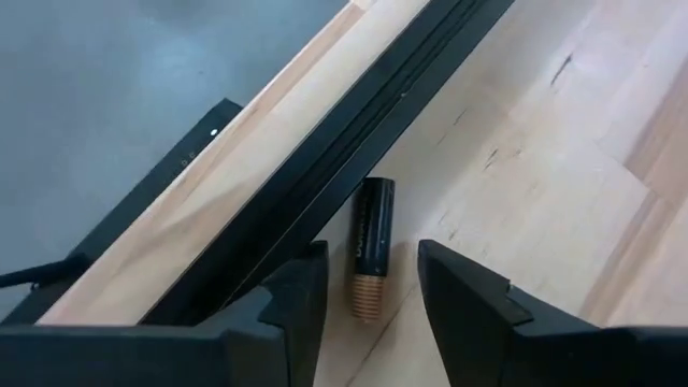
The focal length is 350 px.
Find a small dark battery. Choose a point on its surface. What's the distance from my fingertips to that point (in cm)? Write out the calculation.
Where the fingertips would meet: pixel (378, 257), depth ≈ 11.0 cm
Small dark battery: pixel (376, 194), depth ≈ 10.9 cm
Ahead = object depth − fingertip depth = 10.9 − 11.0 = -0.1 cm
Right of the fingertips ≈ -0.1 cm
Down from the fingertips ≈ -2.0 cm
Total distance = √(ahead² + right² + down²) = √((-0.1)² + (-0.1)² + (-2.0)²) = 2.0 cm
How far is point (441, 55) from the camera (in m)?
0.111
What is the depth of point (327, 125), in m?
0.101
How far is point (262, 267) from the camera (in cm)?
9.4
